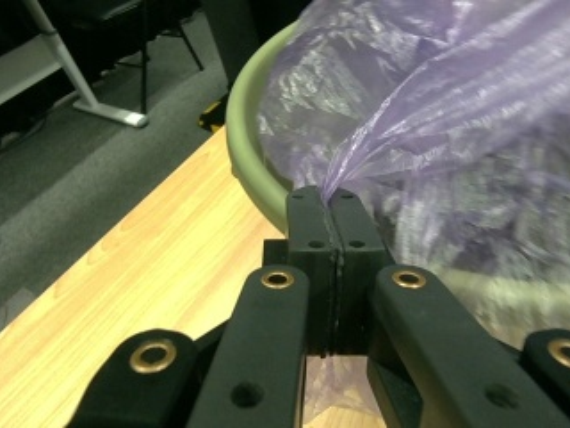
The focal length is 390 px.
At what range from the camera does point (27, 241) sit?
137.7 cm

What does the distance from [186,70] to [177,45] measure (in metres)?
0.34

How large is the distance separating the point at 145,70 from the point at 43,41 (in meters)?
0.44

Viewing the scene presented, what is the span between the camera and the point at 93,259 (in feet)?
1.28

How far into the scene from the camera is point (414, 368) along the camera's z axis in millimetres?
60

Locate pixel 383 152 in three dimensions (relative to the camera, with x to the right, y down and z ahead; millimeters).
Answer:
(34, -21, 133)

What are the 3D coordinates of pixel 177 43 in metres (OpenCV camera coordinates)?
(-0.640, -1.011, 2.296)

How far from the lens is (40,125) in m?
1.89

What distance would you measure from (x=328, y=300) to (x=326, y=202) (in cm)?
3.3

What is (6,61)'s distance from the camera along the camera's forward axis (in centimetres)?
160.7

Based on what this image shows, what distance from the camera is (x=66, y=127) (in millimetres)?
1852

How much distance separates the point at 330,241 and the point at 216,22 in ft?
4.88

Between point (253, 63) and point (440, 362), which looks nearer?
point (440, 362)

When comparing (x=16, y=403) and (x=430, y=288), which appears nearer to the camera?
(x=430, y=288)

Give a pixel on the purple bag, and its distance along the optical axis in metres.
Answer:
(447, 116), 0.141 metres

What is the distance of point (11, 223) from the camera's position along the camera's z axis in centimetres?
145.2

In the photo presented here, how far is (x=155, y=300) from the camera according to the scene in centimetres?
34.7

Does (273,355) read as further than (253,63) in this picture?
No
